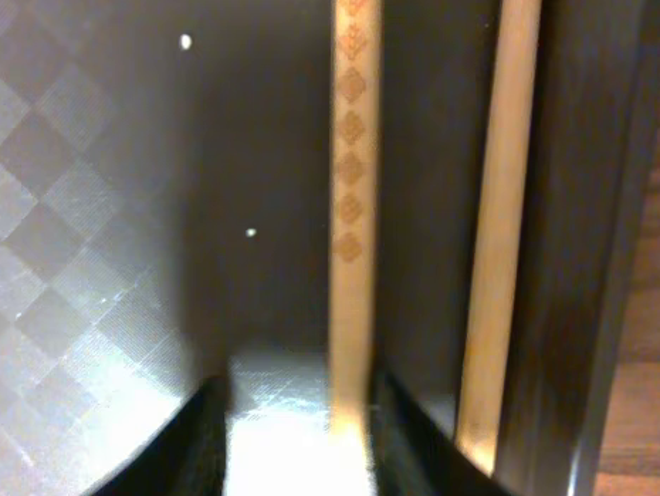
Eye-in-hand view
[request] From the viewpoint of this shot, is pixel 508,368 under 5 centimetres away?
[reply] Nope.
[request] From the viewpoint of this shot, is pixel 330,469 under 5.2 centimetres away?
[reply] Nope.
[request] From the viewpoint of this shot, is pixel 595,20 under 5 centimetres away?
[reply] Nope.
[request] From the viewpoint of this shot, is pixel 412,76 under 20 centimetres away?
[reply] Yep.
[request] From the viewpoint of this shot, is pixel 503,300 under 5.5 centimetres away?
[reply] Nope.
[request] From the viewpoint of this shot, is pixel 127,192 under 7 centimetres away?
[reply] Nope.
